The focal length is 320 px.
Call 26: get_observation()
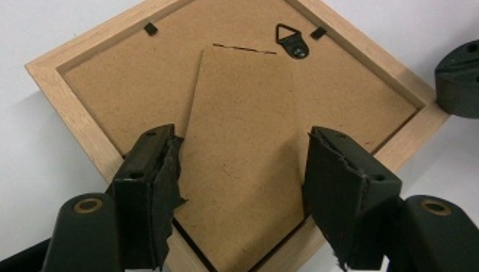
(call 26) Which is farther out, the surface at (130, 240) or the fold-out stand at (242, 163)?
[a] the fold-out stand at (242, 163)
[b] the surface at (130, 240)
[a]
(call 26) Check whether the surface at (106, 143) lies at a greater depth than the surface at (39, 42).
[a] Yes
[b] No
[b]
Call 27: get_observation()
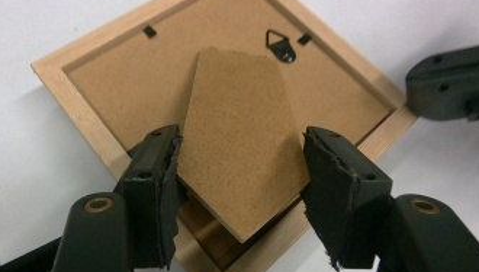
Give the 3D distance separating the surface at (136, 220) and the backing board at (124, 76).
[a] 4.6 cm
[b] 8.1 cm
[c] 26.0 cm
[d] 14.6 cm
[b]
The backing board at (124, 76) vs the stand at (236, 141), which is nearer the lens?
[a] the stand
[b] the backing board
[a]
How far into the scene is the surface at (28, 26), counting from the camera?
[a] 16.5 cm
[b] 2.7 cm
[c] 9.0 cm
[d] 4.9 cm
[a]
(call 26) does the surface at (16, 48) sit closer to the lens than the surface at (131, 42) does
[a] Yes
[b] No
[b]
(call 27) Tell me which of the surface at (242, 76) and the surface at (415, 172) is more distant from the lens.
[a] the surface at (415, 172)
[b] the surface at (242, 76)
[a]
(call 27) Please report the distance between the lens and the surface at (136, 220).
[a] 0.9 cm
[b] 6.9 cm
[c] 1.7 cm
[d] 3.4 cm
[b]
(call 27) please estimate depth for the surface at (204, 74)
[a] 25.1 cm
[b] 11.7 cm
[b]
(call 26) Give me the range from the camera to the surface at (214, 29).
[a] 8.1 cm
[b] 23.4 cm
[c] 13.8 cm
[c]
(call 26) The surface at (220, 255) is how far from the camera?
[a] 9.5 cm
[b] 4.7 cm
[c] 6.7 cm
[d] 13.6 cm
[a]
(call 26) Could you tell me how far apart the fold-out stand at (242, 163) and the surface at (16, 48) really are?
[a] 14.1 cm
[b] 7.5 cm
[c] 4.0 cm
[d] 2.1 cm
[a]
